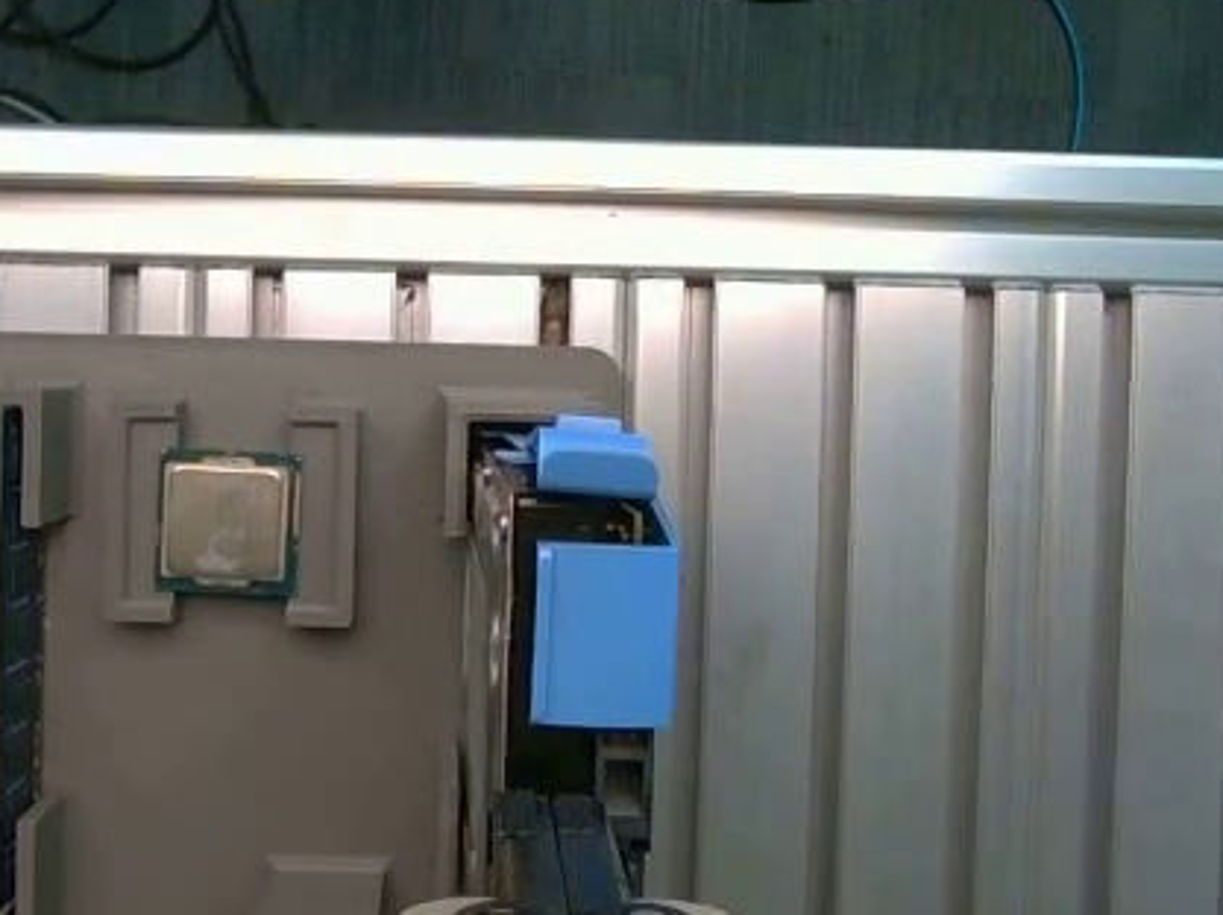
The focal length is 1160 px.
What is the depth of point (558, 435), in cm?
16.4
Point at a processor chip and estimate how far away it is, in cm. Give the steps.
Location: (230, 523)
Endpoints: (160, 521), (298, 525)
Size in the image = √((298 - 160)² + (525 - 521)²) = 138 px
Actual size ≈ 3.6 cm
Depth = focal length × actual size / size in the image = 1160 × 3.6 / 138 = 30.3 cm
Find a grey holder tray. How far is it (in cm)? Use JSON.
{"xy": [142, 854], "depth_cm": 31.6}
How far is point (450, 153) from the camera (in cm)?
32.2
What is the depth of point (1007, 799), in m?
0.328
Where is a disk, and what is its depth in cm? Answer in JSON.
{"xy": [605, 629], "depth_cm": 16.4}
